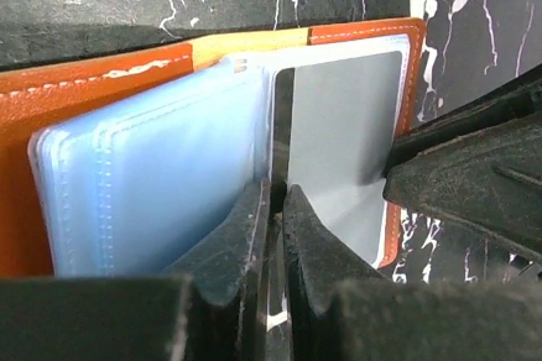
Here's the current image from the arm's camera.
end effector tip to the yellow-orange strip at [249, 40] distance: 1.9 inches
